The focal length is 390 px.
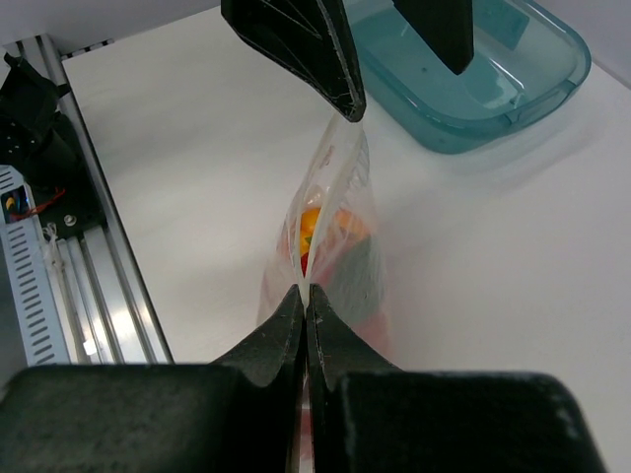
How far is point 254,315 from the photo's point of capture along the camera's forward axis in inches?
16.11

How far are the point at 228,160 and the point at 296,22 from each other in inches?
13.71

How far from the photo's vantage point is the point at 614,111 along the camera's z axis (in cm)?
53.0

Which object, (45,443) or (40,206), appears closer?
(45,443)

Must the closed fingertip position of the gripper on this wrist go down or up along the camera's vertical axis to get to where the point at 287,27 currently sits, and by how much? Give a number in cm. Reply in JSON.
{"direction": "up", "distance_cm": 11.9}

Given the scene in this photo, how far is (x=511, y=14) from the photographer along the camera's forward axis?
0.53 meters

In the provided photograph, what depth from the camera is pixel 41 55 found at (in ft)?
1.99

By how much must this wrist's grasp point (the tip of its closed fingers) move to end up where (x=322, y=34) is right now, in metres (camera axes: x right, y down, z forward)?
(0.007, -0.108, 0.016)

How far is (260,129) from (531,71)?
1.260 ft

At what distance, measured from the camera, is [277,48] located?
0.614 ft

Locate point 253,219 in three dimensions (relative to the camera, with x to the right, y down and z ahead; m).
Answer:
(-0.074, -0.025, 0.463)

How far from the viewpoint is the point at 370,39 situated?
60.5cm

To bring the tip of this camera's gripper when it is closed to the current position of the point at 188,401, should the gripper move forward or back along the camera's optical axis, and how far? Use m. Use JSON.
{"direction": "back", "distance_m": 0.117}

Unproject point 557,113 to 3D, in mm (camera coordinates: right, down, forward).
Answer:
(337, -175, 531)

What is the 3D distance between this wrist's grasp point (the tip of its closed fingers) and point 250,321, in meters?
0.27

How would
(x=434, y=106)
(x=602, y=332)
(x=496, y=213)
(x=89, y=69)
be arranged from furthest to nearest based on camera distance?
(x=89, y=69)
(x=434, y=106)
(x=496, y=213)
(x=602, y=332)

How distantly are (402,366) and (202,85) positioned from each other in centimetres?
47.4

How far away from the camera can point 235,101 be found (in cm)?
55.2

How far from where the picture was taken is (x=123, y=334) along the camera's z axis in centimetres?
40.1

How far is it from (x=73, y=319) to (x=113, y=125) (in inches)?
10.97

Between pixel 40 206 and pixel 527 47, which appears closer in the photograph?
pixel 40 206

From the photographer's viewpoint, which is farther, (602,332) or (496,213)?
(496,213)

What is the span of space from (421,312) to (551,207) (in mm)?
216

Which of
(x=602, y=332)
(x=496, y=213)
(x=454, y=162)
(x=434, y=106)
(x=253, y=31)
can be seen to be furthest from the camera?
(x=434, y=106)

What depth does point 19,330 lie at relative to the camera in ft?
1.33

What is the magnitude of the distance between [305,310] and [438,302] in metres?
0.33

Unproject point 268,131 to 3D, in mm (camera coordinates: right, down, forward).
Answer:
(-64, -148, 526)
